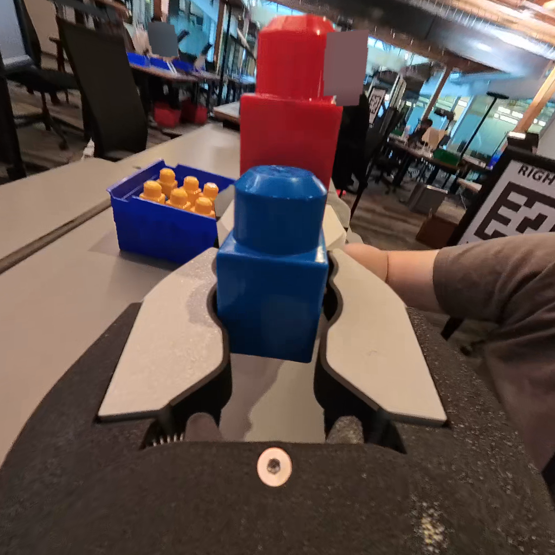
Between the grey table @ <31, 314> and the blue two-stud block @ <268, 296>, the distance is 357 mm.
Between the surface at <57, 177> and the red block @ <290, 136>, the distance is 691 mm.
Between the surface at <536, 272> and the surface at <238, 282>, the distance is 420 mm.
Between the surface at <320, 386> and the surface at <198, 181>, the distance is 582 mm.
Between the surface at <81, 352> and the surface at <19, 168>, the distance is 852 mm.
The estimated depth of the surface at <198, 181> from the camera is 583 mm.
